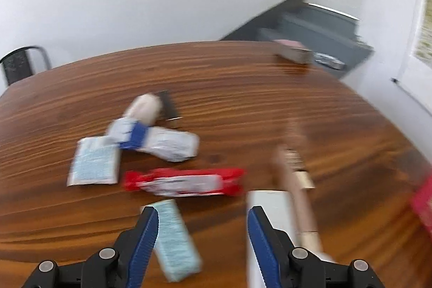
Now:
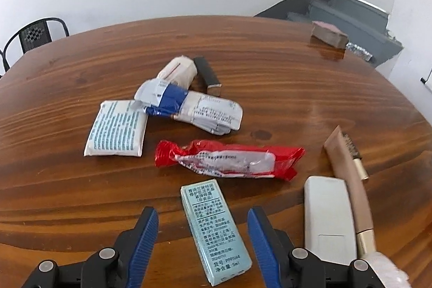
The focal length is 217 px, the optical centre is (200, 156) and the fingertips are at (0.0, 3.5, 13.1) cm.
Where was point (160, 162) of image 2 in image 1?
[128, 188]
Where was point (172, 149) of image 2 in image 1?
[137, 177]
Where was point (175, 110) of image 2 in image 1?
[140, 144]
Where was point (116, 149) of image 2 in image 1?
[94, 179]
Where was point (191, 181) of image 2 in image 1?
[154, 201]
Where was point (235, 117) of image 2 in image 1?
[190, 146]
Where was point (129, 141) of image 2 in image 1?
[105, 171]
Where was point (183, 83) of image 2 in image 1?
[148, 119]
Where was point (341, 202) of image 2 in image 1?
[283, 210]
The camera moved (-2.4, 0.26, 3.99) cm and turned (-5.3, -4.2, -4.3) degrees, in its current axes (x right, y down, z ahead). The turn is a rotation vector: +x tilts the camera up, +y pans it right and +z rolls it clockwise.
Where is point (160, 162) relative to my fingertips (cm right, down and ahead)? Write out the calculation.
In image 1: (128, 188)
Lens distortion: too large to triangulate
Depth ≈ 17.3 cm
Right of the camera = (x − centre x) × depth ÷ focal length = (160 − 200) × 17.3 ÷ 217 = -3.2 cm
Down from the camera = (y − centre y) × depth ÷ focal length = (162 − 156) × 17.3 ÷ 217 = 0.5 cm
Offset = (right, down, depth) − fingertips = (-3.2, 0.5, 17.3) − (0.0, 3.5, 13.1) = (-3.2, -3.0, 4.2) cm
Would closing now pinch that exact spot? no
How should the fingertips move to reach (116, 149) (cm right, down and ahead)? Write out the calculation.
In image 1: (94, 179)
Lens distortion: too large to triangulate
Depth ≈ 17.7 cm
Right of the camera ≈ -7.3 cm
Down from the camera ≈ -0.6 cm
Offset = (right, down, depth) − fingertips = (-7.3, -0.6, 17.7) − (0.0, 3.5, 13.1) = (-7.3, -4.1, 4.6) cm
Would closing now pinch that exact spot? no
